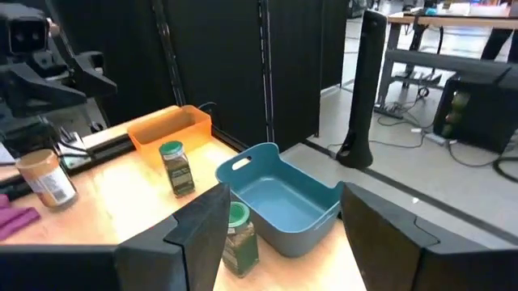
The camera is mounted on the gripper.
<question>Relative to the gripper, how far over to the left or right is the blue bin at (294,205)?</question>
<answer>Right: 2.0in.</answer>
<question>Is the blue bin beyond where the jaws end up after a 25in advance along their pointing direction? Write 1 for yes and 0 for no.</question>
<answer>0</answer>
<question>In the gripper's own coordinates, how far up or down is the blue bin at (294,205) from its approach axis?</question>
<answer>Down: 8.4in.</answer>
